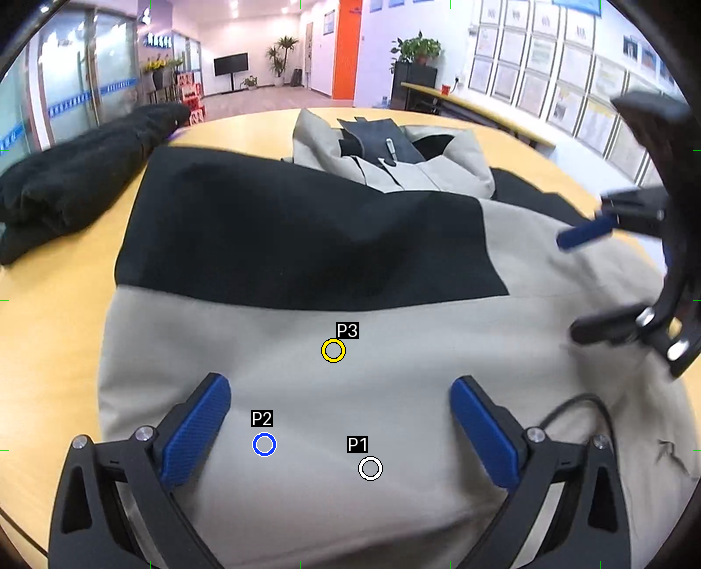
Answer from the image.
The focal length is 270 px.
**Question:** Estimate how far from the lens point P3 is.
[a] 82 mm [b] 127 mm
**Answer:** [b] 127 mm

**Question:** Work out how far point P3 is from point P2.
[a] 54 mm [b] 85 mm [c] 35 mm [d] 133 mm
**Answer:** [a] 54 mm

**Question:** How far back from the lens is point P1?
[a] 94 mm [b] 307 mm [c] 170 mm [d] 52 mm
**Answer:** [a] 94 mm

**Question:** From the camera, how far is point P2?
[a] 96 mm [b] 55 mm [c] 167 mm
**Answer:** [a] 96 mm

